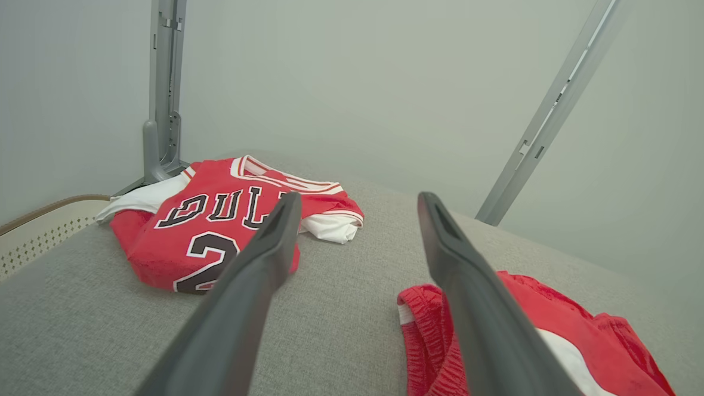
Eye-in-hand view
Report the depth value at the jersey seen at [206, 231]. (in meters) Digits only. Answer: 0.248
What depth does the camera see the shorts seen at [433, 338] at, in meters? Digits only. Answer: 0.255
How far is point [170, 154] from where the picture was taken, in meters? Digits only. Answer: 0.904
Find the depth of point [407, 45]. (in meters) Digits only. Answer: 0.704
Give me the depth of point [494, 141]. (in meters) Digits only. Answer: 0.771
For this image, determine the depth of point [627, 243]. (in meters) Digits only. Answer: 0.827
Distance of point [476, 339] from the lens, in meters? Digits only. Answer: 0.065
